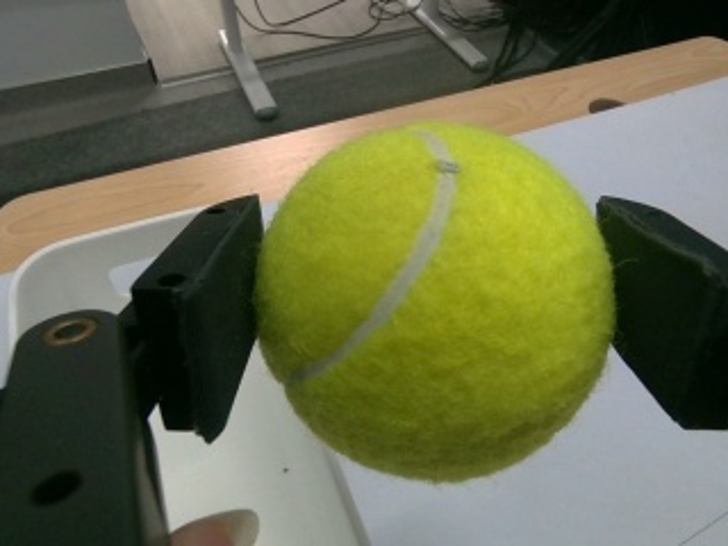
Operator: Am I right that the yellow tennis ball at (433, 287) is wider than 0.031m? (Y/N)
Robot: Y.
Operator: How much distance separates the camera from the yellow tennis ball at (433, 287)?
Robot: 6cm or so.
